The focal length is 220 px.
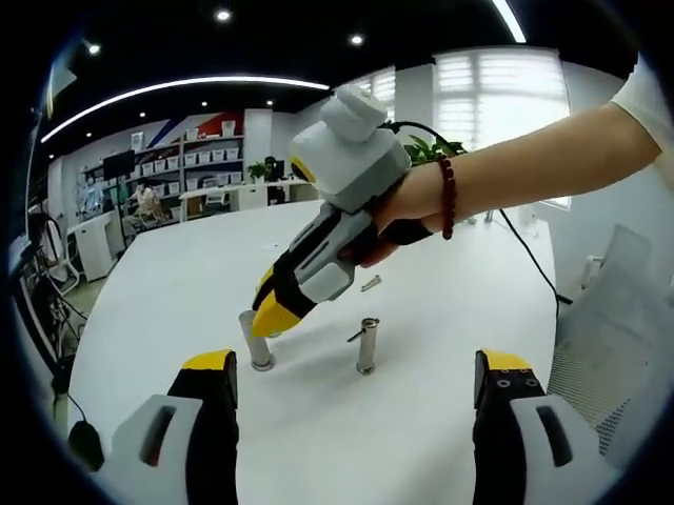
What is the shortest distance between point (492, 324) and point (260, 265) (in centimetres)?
43.1

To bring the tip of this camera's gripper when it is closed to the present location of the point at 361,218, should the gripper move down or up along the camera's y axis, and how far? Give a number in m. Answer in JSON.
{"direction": "up", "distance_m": 0.084}

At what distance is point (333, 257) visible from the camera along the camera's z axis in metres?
0.148

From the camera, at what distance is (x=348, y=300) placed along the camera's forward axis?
0.329 m

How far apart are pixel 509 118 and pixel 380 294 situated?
2.625 meters

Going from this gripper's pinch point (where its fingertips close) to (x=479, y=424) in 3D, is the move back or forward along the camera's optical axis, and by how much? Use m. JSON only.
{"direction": "back", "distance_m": 0.054}

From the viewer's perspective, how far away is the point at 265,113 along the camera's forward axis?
4405 millimetres

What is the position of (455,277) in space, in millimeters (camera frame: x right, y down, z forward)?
(203, 40, 405)

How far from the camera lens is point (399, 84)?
8.255ft

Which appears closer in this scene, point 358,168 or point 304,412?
point 358,168

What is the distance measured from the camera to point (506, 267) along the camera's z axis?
45.5cm

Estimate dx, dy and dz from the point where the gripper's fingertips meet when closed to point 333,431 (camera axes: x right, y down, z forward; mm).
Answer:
(-19, 85, 25)

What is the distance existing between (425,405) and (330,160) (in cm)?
21.6

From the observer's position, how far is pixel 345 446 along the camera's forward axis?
12.7 centimetres

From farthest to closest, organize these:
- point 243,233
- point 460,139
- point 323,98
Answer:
point 323,98, point 460,139, point 243,233

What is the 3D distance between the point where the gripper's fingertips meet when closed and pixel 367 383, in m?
0.100

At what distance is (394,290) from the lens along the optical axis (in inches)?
14.10

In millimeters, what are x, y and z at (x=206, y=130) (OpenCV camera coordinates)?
(-3366, -2918, 3726)

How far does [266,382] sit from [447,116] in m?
3.049

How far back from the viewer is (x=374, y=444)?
0.129 metres

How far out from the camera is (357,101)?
11.3cm

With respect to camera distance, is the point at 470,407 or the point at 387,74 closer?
the point at 470,407

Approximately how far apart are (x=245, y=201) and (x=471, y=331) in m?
3.003

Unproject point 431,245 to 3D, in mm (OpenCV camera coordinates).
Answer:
(214, -30, 578)

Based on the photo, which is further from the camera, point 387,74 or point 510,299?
point 387,74

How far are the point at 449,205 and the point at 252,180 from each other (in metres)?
3.679

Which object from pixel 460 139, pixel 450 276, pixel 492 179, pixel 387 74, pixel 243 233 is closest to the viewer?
pixel 492 179
